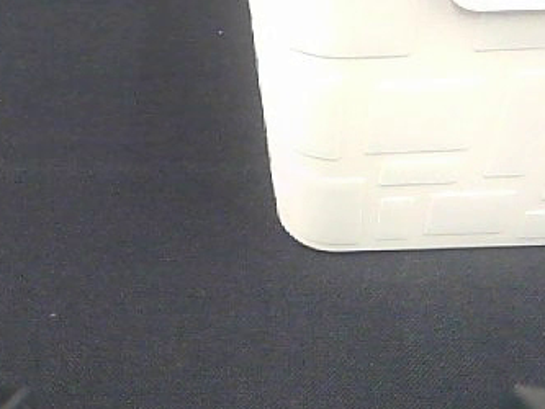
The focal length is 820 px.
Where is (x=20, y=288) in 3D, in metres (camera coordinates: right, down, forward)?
(-0.132, 0.044, 0.428)

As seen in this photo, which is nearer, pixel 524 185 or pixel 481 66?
pixel 481 66

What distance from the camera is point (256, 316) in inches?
16.44

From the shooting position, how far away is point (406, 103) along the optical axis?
36.6 cm

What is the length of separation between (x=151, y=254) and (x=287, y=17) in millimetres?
162

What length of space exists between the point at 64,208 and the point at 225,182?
0.303 ft

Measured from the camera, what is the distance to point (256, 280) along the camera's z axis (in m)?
0.432

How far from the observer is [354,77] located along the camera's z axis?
354 mm

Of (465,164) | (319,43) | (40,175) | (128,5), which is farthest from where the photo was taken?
(128,5)

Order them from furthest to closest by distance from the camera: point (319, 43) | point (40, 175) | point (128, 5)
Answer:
1. point (128, 5)
2. point (40, 175)
3. point (319, 43)

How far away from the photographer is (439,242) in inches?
17.40

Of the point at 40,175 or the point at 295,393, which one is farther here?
the point at 40,175

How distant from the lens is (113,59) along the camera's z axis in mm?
548

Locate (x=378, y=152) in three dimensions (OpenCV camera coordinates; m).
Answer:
(0.050, -0.024, 0.389)

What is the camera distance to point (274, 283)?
430mm

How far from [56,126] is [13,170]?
0.042m

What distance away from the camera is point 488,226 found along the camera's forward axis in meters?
0.434

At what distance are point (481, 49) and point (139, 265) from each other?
20.8 cm

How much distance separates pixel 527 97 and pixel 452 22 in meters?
0.057

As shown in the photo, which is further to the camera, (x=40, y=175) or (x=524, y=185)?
(x=40, y=175)

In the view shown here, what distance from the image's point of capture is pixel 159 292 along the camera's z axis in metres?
0.427

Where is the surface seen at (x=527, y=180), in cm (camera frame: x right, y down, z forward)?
(12.6, -1.2, 40.7)

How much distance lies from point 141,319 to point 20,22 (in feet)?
0.872
